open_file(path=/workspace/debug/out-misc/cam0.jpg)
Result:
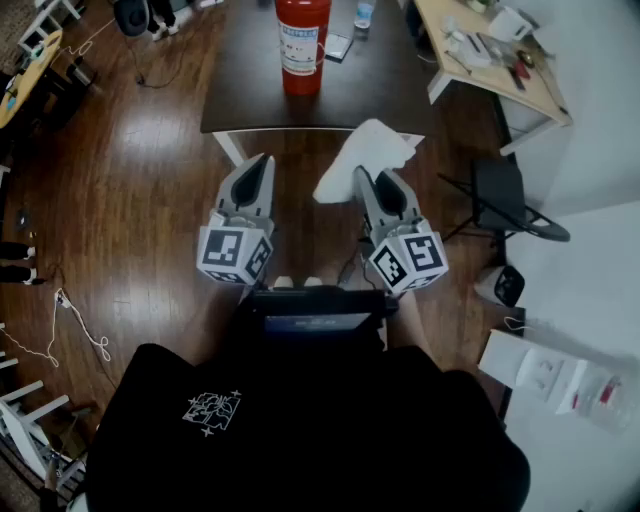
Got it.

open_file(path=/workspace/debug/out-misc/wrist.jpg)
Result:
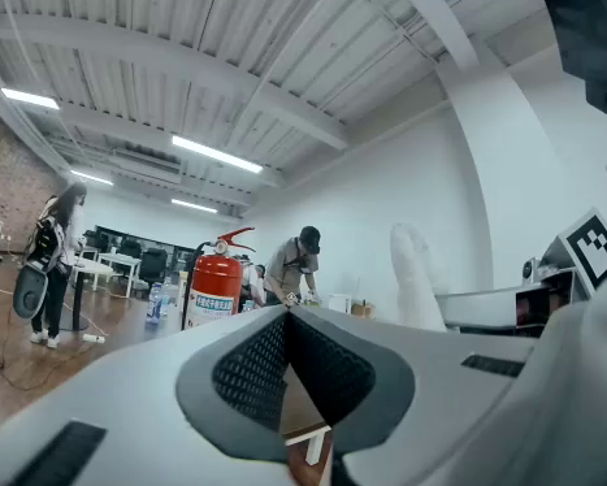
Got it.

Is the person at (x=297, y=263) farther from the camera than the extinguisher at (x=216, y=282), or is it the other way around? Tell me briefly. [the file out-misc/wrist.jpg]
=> The person, by depth.
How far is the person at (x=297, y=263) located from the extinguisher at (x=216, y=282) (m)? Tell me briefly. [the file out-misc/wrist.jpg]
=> I get 1.46 meters.
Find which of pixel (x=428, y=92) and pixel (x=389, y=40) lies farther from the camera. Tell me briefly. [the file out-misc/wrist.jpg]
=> The more distant is pixel (x=428, y=92).
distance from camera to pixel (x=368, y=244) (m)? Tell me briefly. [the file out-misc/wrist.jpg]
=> 2.20 meters, roughly.
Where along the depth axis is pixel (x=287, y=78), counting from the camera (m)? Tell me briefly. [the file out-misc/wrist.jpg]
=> Estimated at 1.60 meters.
